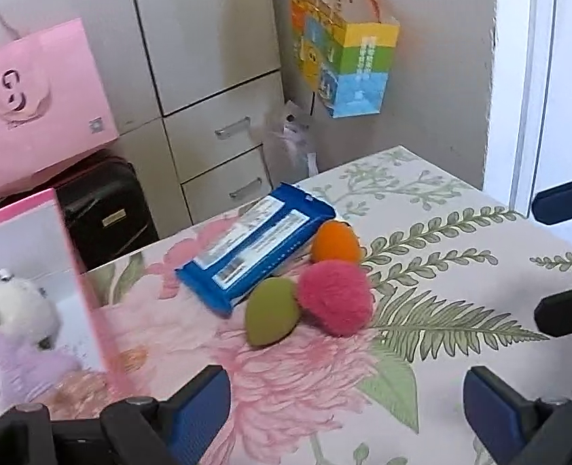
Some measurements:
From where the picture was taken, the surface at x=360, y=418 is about 0.313 metres away.
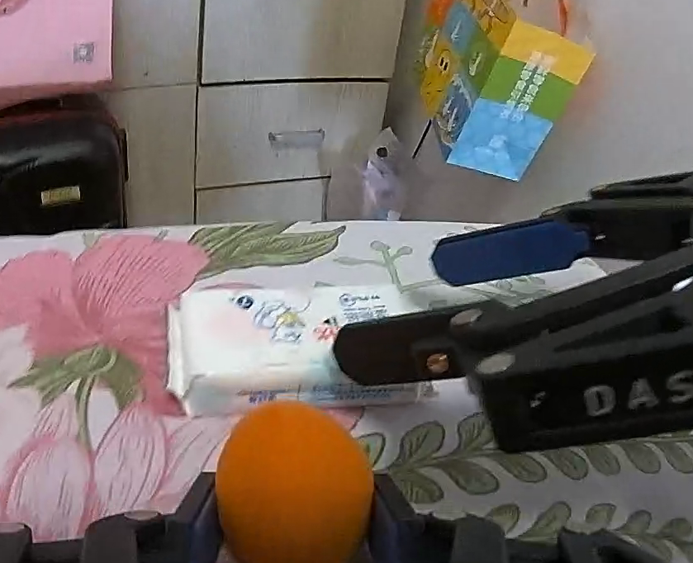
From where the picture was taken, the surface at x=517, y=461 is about 0.194 metres away.
